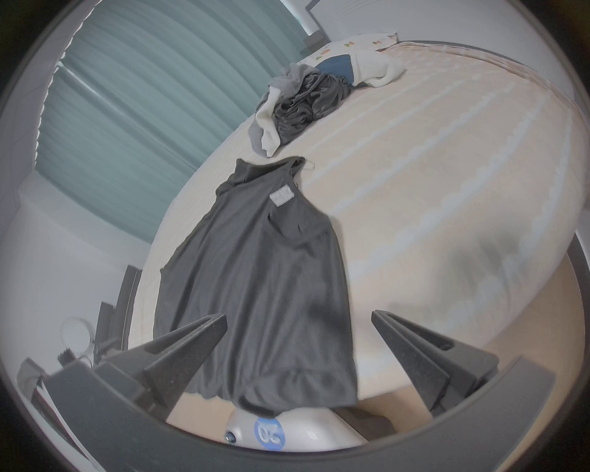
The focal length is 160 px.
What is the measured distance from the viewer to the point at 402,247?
0.123 m

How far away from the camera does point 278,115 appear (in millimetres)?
294

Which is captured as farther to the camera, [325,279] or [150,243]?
[150,243]

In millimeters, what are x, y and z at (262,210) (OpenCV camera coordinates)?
(-53, -43, 261)

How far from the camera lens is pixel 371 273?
129 mm

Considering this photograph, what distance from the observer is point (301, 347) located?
131 mm

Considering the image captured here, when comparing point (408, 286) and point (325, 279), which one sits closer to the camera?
point (408, 286)

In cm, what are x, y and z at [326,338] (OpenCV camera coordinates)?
(2.8, 8.7, 12.1)

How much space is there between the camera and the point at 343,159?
213 millimetres

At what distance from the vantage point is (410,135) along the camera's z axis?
0.162 m

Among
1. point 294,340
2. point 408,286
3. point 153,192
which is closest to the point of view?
point 408,286

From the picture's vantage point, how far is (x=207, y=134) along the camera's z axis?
4.153 ft

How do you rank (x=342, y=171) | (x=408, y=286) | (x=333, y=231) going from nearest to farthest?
(x=408, y=286) < (x=333, y=231) < (x=342, y=171)

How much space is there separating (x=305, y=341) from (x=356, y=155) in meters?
0.236

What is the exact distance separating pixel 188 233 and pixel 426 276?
0.600m

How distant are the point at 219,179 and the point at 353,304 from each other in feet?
1.913

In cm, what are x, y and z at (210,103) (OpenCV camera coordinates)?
(-75.4, -118.6, 105.7)

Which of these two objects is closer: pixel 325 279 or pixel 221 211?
pixel 325 279

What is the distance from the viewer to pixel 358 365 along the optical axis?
103 mm

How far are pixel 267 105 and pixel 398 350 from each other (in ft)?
1.344

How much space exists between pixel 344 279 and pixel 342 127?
269 mm

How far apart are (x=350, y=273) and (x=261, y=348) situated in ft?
0.405

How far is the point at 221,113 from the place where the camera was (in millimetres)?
1159
